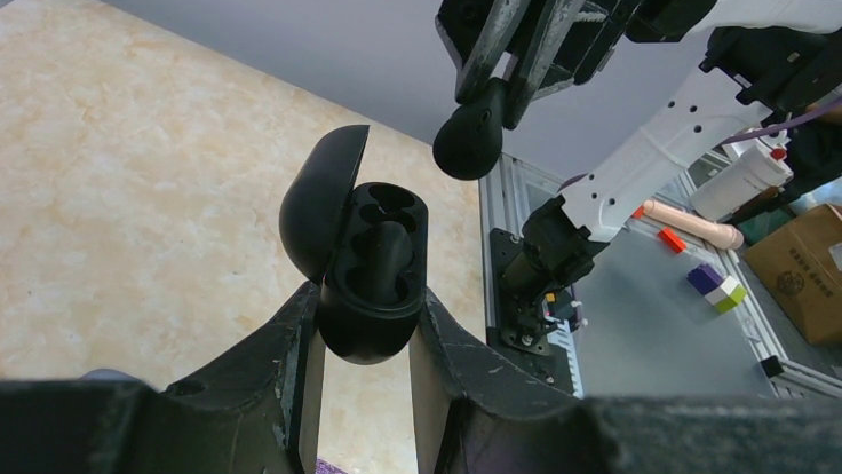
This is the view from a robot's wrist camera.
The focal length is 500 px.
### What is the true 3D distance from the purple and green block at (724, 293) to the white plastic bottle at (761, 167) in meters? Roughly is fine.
roughly 0.31 metres

